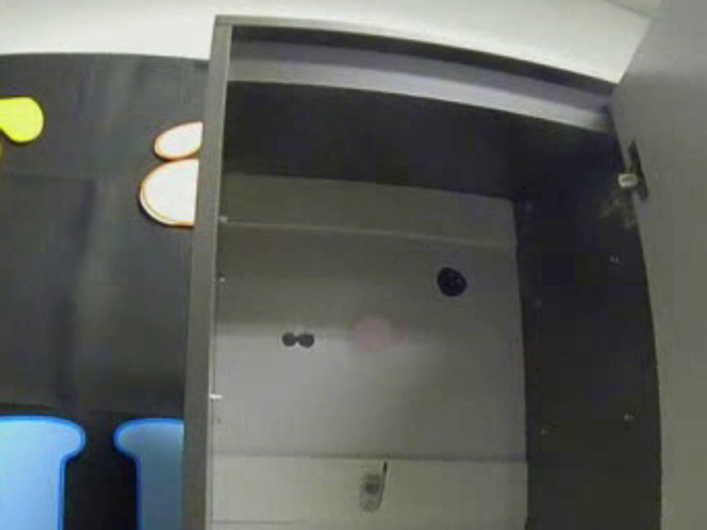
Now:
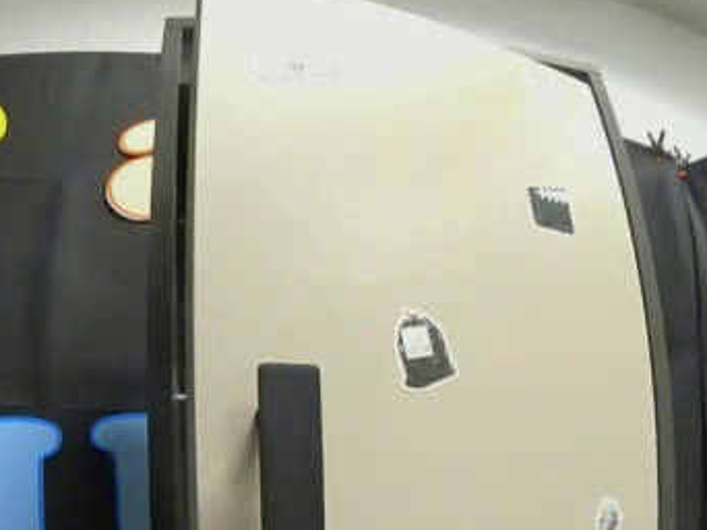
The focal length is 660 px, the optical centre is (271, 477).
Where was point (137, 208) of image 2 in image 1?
[173, 209]
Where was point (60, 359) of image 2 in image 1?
[87, 360]
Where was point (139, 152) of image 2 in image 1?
[175, 155]
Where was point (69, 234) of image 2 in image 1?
[101, 236]
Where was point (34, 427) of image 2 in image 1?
[57, 427]
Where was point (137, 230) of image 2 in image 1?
[170, 234]
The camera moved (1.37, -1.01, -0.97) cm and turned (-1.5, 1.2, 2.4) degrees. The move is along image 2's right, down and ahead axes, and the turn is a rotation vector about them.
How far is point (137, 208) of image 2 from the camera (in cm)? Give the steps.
Same point in image 1: (173, 209)
Lens distortion: too large to triangulate
Depth by eye ≈ 90.5 cm
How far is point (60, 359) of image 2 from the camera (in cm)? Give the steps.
Same point in image 1: (87, 360)
Lens distortion: too large to triangulate
Depth by eye ≈ 86.3 cm
